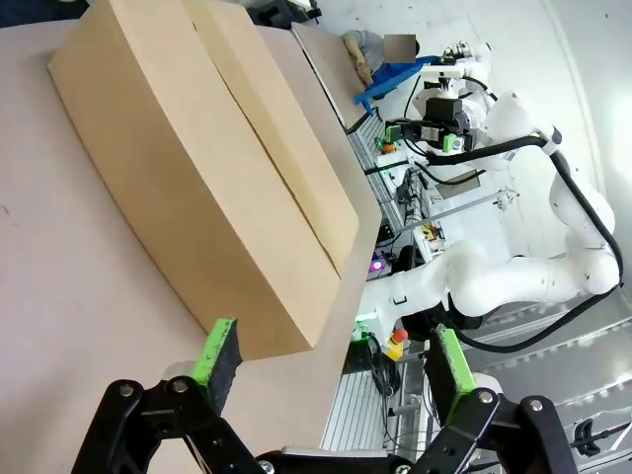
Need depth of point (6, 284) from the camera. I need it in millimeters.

about 180 mm

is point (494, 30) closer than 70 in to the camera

nope

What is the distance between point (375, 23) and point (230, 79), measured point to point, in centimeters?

about 326.3 cm

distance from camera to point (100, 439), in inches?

about 2.8 in

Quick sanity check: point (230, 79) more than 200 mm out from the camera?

yep

